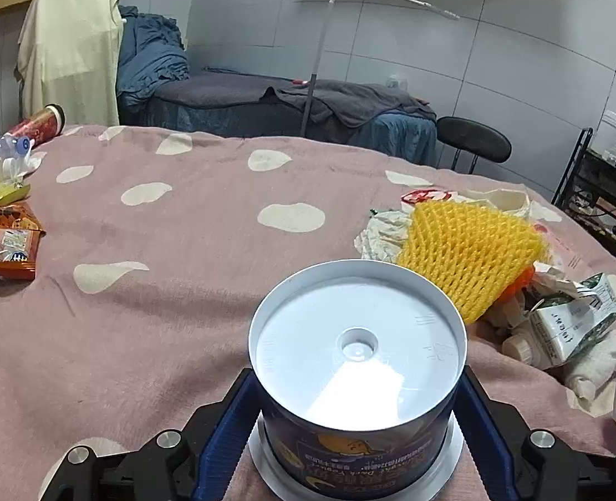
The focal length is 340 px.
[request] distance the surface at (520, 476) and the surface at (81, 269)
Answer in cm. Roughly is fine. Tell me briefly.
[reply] Looks like 30 cm.
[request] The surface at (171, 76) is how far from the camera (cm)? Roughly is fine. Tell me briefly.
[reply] Somewhere near 156 cm.
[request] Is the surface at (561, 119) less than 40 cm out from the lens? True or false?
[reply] false
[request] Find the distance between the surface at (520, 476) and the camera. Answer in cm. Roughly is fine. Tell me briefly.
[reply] It's 5 cm away.
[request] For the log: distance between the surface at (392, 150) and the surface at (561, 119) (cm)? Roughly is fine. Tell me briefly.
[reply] The distance is about 74 cm.
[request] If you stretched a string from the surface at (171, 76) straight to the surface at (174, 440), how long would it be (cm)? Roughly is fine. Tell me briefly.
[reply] That's roughly 192 cm.
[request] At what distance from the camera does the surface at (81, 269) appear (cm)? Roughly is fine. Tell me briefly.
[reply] The camera is 24 cm from the surface at (81, 269).
